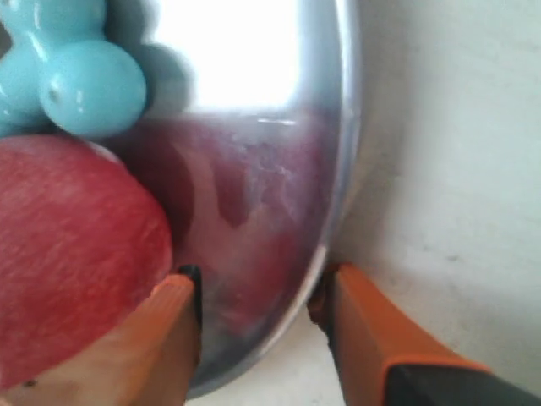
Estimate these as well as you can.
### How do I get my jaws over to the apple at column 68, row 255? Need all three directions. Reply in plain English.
Move 2.0in left, 0.7in up and 0.2in back.

